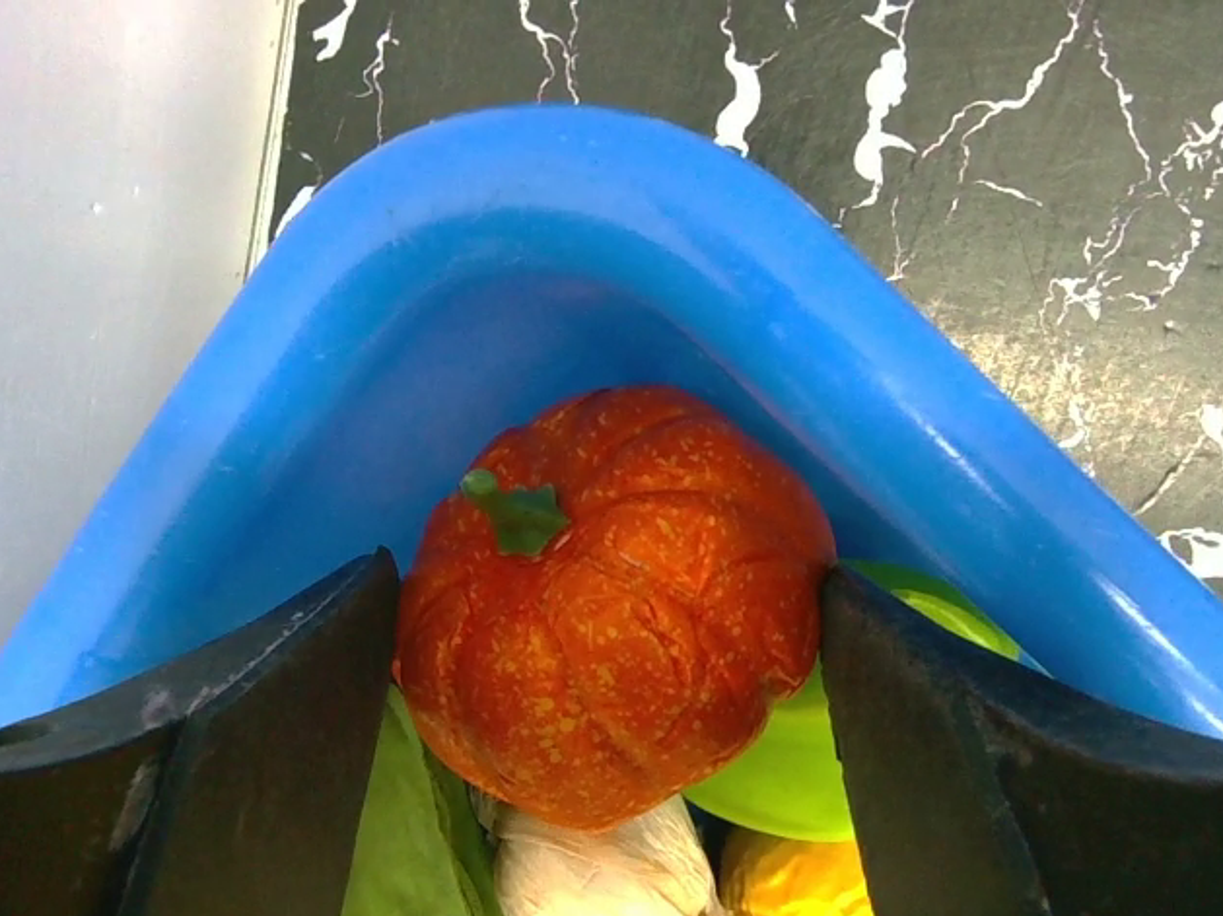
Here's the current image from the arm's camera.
- From this photo, how wide is the orange toy pumpkin? Tell me briefly.
- That'd be about 5.9 centimeters.
